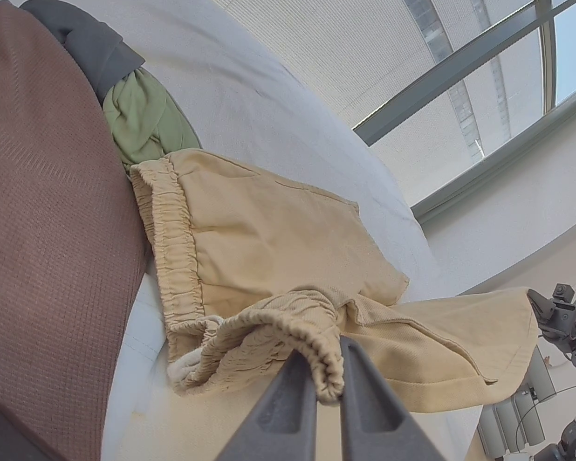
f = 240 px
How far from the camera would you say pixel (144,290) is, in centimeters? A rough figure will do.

15 centimeters.

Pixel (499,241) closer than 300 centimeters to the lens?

Yes.

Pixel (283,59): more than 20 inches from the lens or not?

Yes.

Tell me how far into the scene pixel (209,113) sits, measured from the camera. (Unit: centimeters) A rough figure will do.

31 centimeters.

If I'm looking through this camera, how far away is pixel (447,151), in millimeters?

1539 millimeters.

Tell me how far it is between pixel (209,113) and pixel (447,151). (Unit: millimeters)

1865 millimeters.

